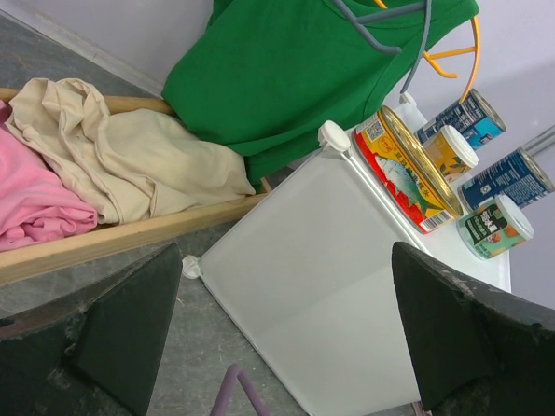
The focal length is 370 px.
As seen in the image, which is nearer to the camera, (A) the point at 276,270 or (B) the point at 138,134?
(A) the point at 276,270

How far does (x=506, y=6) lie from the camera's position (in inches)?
27.53

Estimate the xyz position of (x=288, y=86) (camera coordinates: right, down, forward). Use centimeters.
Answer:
(1.7, -18.2, 54.1)

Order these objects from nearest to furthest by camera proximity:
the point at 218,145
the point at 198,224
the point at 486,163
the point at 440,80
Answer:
1. the point at 198,224
2. the point at 218,145
3. the point at 440,80
4. the point at 486,163

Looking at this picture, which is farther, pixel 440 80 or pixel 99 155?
pixel 440 80

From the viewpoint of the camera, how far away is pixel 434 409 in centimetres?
10.1

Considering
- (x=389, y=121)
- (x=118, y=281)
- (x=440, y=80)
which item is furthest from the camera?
(x=440, y=80)

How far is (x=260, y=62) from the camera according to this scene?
0.537m

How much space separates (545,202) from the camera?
2.823ft

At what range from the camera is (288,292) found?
47.0cm

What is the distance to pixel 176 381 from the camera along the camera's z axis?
0.453 m

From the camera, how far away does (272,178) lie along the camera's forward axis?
701 mm

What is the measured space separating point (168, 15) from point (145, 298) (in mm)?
637

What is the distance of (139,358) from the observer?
11.3 centimetres

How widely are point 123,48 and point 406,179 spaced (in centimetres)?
57.2

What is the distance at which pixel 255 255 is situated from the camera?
1.562 ft

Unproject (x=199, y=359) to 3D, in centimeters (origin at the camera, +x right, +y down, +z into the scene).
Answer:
(-10.4, 20.1, 48.6)

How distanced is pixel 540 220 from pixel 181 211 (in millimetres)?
843

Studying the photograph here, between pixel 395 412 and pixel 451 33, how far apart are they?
29.32 inches

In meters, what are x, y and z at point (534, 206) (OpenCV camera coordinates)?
(0.641, -0.003, 0.876)

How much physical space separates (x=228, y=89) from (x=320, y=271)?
32.2 cm

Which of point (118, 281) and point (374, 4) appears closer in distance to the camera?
point (118, 281)

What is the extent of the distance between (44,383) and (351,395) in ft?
1.575
